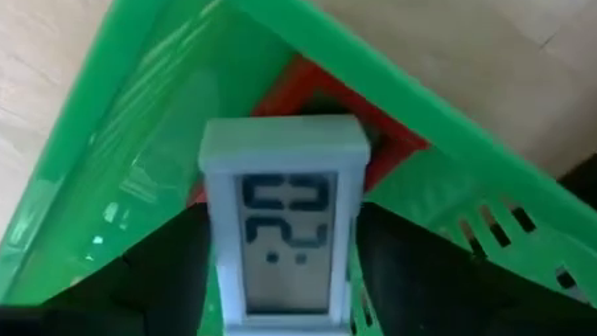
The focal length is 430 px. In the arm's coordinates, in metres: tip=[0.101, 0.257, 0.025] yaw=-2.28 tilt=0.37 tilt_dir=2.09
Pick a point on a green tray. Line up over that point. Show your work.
Green tray: pixel (148, 105)
Spot straight below the gripper: (283, 217)
Error right in the picture ≈ -0.042 m
Error up in the picture ≈ 0.012 m
Picture right, in the arm's axes = (cos(yaw), sin(yaw)) = (cos(-2.28), sin(-2.28)) = (-0.651, -0.759)
Picture up, in the arm's axes = (-sin(yaw), cos(yaw)) = (0.759, -0.651)
Move = error right * picture right + error up * picture up = -0.042 * (-0.651, -0.759) + 0.012 * (0.759, -0.651) = (0.036, 0.024) m
New position = tip + move = (0.101, 0.257) + (0.036, 0.024) = (0.137, 0.281) m
Distance to move = sqrt(0.036^2 + 0.024^2) = 0.043 m
Lined up already (within 0.02 m)? 0.043 >= 0.02, so no
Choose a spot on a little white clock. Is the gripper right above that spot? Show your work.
Little white clock: pixel (281, 230)
Spot straight below the gripper: (283, 217)
Error right in the picture ≈ 0.000 m
Error up in the picture ≈ 0.006 m, after correcting for the viewing angle (in raw pixels, the point is below the landing spot)
Picture right, in the arm's axes = (cos(yaw), sin(yaw)) = (cos(-2.28), sin(-2.28)) = (-0.651, -0.759)
Picture up, in the arm's axes = (-sin(yaw), cos(yaw)) = (0.759, -0.651)
Move = error right * picture right + error up * picture up = 0.000 * (-0.651, -0.759) + 0.006 * (0.759, -0.651) = (0.005, -0.004) m
New position = tip + move = (0.101, 0.257) + (0.005, -0.004) = (0.106, 0.253) m
Distance to move = sqrt(0.005^2 + (-0.004)^2) = 0.006 m
Lined up (within 0.02 m)? 0.006 < 0.02, so yes
